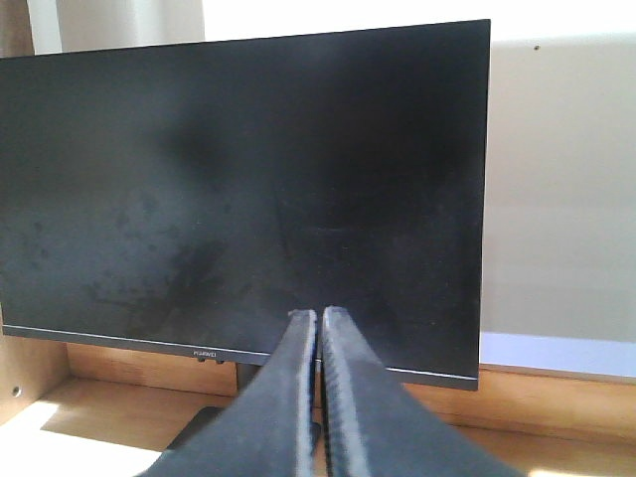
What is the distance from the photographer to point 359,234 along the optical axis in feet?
1.492

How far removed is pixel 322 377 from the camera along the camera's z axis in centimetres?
11.1

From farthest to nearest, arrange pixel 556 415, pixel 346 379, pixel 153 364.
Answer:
1. pixel 153 364
2. pixel 556 415
3. pixel 346 379

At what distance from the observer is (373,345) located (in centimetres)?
47.3

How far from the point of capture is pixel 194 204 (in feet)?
1.603

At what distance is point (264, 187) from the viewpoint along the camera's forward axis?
1.527 feet

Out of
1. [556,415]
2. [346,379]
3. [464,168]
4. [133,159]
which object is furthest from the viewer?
[556,415]

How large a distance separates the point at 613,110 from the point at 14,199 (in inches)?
27.29

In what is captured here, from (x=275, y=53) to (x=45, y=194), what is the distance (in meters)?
0.297

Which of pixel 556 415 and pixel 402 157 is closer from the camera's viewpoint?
pixel 402 157

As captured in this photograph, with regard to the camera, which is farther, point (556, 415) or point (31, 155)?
point (556, 415)

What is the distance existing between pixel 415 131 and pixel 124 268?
0.333 meters

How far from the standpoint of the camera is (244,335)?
510mm

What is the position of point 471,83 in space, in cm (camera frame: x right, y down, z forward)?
(12.5, -11.3, 40.1)

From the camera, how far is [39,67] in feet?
1.636

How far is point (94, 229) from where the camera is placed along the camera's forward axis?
52.6cm

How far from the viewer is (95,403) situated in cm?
71.5

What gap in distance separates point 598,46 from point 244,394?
650 mm

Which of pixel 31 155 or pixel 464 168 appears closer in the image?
pixel 464 168

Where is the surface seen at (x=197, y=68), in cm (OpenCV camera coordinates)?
(-10.9, -14.3, 45.4)

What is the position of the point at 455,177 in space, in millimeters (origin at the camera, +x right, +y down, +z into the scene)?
(119, -40, 422)

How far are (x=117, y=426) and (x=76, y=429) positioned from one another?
0.179 feet

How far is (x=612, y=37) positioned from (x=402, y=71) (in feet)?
1.072
